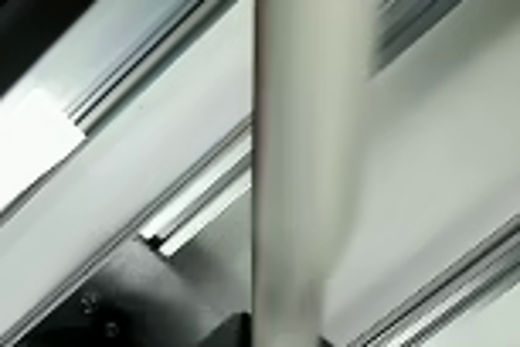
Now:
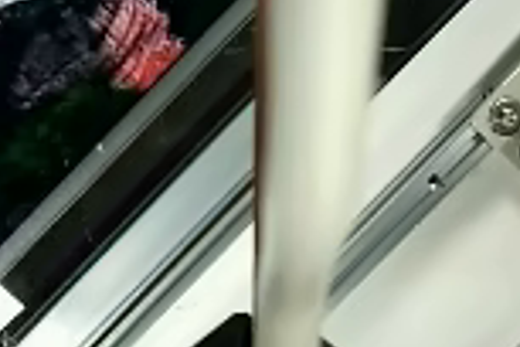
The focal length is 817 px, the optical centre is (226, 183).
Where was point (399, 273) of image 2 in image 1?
[407, 86]
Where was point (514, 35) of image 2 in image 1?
out of view
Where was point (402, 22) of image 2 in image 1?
out of view
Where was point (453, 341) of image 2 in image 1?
[467, 175]
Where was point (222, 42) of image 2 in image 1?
out of view
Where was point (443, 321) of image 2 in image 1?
[457, 150]
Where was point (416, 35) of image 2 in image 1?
out of view
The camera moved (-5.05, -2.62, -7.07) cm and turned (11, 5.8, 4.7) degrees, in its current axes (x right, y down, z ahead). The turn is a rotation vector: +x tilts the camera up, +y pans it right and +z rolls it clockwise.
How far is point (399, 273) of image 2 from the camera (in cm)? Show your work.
Match in image 1: (407, 86)
Lens distortion: small
Corrected for the turn = (407, 86) rotated by (-11, -5.8, -4.7) degrees = (319, 233)
Shift in x = 319 - 399 = -80 px
Pixels from centre = 319 - 226 = 93 px
Depth = (focal length · move right - pixels from centre · move ahead) / shift = (817 · (-5.05) - 93 · (-7.07)) / (-80) = (-4125.85 - (-657.51)) / (-80) = -3468.34 / (-80) = 43.4 cm
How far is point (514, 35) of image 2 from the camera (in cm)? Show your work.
Match in image 1: out of view, so can't triangulate
Estimated depth ≈ 41.4 cm
